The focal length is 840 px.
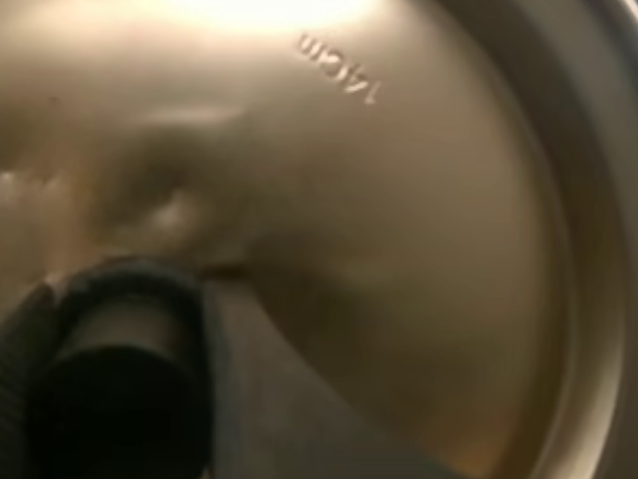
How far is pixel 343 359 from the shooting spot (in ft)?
0.469

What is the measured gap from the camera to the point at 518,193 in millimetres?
142

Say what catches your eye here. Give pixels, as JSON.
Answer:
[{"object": "gold lid", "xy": [173, 67]}]

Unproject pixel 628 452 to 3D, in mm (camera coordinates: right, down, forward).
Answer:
(49, 33, 146)

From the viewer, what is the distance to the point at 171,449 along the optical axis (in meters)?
0.112

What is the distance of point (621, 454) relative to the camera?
146mm

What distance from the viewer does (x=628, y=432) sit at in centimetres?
14.5

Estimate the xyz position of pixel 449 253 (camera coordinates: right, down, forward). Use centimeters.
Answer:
(2.1, 0.2, 14.2)

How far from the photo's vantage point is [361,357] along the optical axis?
143 mm

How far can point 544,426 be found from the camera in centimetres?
15.0

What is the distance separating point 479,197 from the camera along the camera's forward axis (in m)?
0.141
